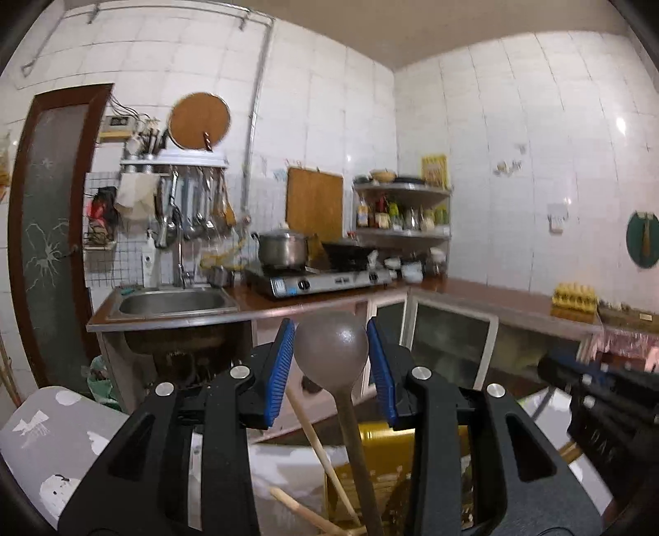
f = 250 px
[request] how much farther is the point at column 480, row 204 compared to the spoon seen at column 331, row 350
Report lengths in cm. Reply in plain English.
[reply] Around 144 cm deeper.
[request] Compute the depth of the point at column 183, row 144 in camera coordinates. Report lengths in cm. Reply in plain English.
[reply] Estimated at 110 cm.
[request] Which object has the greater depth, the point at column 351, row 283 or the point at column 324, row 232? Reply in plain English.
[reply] The point at column 324, row 232 is more distant.
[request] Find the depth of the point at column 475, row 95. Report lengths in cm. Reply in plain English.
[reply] It's about 142 cm away.
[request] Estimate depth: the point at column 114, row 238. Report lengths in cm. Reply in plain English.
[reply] I'd estimate 96 cm.
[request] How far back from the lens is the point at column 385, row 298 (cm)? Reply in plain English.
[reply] About 130 cm.
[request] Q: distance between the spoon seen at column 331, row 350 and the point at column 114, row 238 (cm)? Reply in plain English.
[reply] My estimate is 140 cm.
